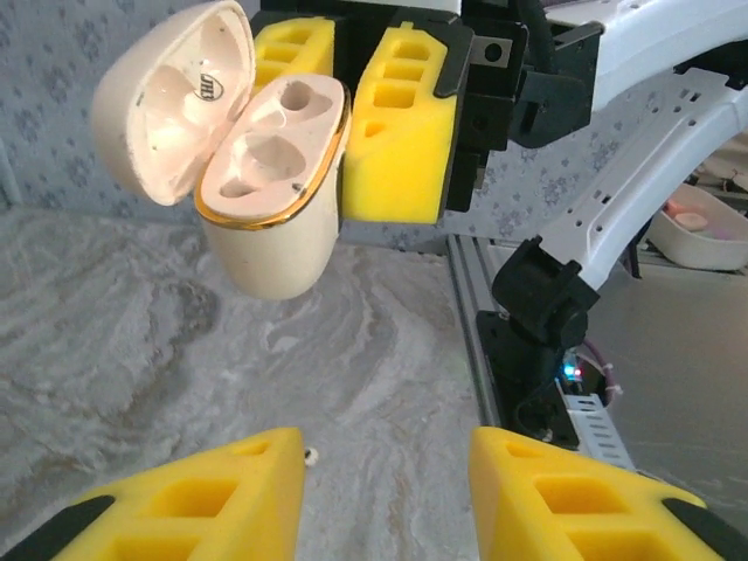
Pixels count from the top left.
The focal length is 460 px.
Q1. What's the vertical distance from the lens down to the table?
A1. 35.2 cm.

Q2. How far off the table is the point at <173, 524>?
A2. 29.3 cm.

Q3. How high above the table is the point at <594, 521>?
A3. 29.7 cm.

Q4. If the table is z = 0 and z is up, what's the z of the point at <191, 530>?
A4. 29.3 cm.

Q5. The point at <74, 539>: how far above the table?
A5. 29.2 cm.

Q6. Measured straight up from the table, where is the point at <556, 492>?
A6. 29.0 cm.

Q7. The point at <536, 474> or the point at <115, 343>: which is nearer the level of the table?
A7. The point at <115, 343>.

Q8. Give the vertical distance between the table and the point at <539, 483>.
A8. 29.1 cm.

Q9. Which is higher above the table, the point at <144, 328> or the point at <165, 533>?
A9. The point at <165, 533>.

